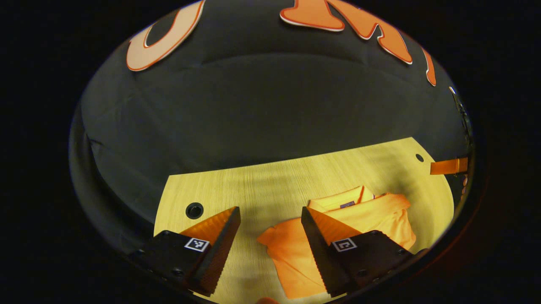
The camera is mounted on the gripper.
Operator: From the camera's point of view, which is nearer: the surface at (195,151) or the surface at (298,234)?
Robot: The surface at (298,234) is nearer the lens.
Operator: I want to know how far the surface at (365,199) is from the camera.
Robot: Estimated at 9.8 inches.
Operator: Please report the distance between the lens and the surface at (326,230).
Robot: Roughly 3.4 inches from the viewpoint.
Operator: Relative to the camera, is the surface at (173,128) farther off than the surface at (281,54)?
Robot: yes
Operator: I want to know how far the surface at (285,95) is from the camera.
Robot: Depth: 9.3 inches.
